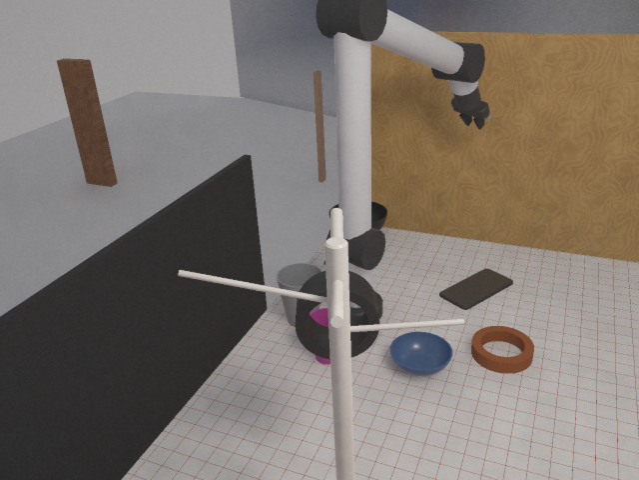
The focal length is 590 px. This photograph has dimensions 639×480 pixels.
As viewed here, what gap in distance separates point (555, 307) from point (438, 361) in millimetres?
310

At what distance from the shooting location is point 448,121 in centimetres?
161.4

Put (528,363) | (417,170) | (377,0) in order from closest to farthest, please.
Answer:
1. (377,0)
2. (528,363)
3. (417,170)

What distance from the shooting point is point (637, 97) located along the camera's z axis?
4.626 ft

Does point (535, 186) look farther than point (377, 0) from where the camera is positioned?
Yes

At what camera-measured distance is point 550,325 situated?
1146 millimetres

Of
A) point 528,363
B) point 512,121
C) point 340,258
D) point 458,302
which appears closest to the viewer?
point 340,258

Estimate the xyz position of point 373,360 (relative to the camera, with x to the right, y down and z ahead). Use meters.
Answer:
(0.099, 0.219, 1.079)

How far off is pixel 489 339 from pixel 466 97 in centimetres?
53.7

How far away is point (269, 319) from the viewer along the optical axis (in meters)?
1.209

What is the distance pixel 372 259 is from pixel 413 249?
1.140 ft

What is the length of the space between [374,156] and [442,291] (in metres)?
0.614

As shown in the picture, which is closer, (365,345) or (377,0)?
(365,345)

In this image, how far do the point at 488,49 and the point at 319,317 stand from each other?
856mm

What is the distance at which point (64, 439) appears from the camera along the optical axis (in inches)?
44.35

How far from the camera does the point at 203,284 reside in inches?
59.13

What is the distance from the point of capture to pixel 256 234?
1.728 metres

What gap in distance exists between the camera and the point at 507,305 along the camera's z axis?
3.978ft

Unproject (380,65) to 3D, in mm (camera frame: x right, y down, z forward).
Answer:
(168, -476, 1619)

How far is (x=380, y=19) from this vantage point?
941mm

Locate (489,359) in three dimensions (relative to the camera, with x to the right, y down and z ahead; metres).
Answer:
(0.296, 0.208, 1.031)

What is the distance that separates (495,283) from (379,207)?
38.7 cm
